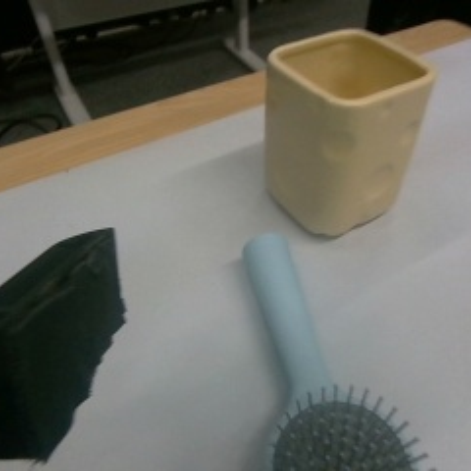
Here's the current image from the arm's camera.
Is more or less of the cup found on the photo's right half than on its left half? more
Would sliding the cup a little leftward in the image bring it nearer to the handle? yes
